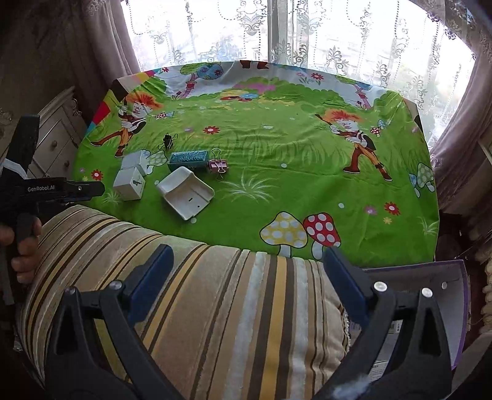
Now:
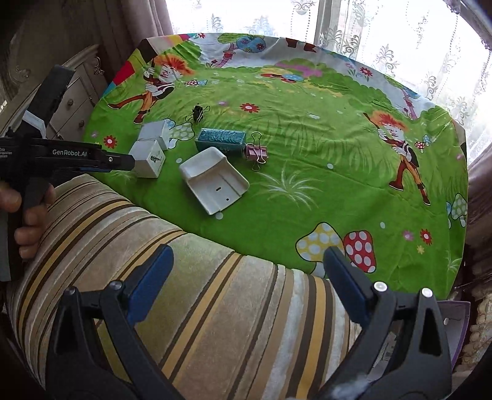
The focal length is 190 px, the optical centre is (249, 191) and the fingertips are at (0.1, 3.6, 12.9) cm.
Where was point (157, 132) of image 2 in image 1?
[136, 161]
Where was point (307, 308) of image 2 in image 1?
[267, 276]
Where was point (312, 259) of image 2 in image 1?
[275, 243]
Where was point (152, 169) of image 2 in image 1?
[136, 191]
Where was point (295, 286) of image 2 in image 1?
[255, 261]
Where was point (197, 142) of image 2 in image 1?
[169, 165]
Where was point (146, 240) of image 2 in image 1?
[133, 242]
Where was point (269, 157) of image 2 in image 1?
[229, 168]
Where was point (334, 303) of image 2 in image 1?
[295, 271]
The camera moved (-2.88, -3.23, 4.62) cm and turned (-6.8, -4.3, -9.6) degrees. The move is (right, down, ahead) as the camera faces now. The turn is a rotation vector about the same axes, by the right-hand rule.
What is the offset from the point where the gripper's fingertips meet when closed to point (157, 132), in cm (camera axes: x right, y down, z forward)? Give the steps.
In image 1: (136, 161)
Lens distortion: too large to triangulate
Estimated depth ~ 26.1 cm
Right of the camera ~ -14.3 cm
Down from the camera ~ -9.1 cm
Offset = (right, down, depth) - fingertips = (-14.3, -9.1, 26.1) - (0.1, 3.6, 12.9) = (-14.4, -12.7, 13.2) cm
If I closed now, would that point be between the fingertips? no
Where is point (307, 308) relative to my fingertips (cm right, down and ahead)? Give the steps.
In image 1: (267, 276)
Lens distortion: too large to triangulate
Estimated depth ~ 12.7 cm
Right of the camera ~ 4.7 cm
Down from the camera ~ 9.5 cm
Offset = (right, down, depth) - fingertips = (4.7, 9.5, 12.7) - (0.1, 3.6, 12.9) = (4.6, 5.9, -0.2) cm
If I closed now, would that point be between the fingertips? no
